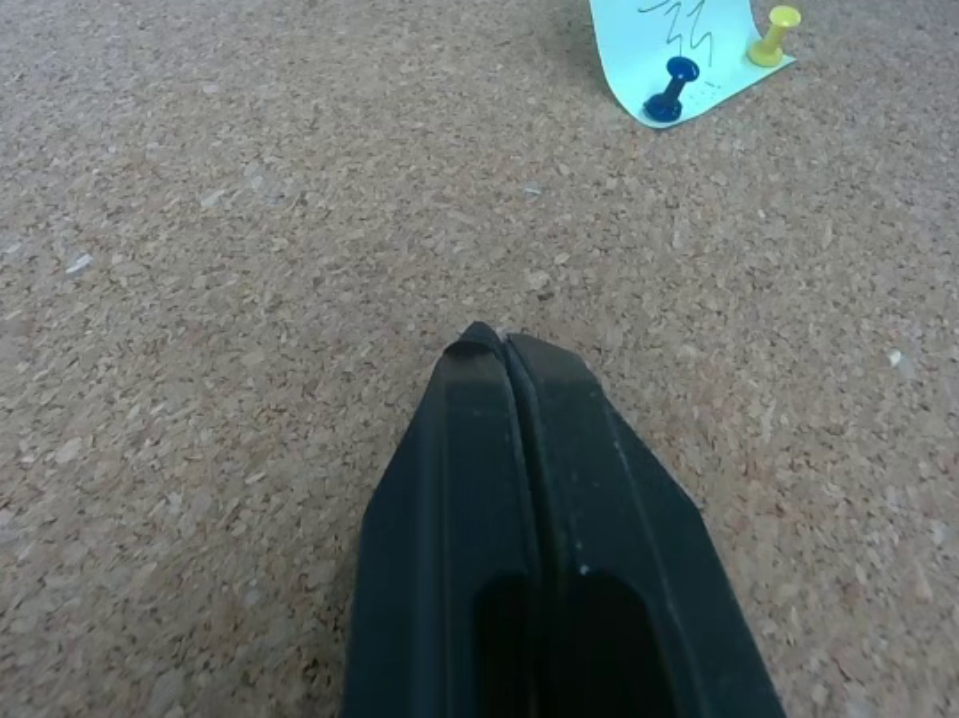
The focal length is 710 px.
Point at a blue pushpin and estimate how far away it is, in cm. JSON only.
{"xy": [669, 91], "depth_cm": 15.0}
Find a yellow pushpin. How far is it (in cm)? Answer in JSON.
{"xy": [774, 36], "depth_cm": 16.3}
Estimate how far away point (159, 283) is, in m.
0.12
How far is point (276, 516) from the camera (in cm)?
9.3
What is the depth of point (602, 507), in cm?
6.4
